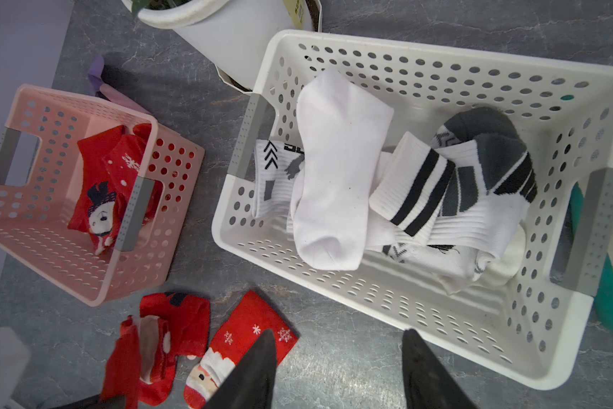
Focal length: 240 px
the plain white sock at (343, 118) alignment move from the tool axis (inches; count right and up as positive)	0, 2
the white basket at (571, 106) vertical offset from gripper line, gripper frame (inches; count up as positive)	3
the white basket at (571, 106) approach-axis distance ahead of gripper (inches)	6
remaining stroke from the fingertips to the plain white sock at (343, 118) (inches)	7
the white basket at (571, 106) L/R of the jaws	right
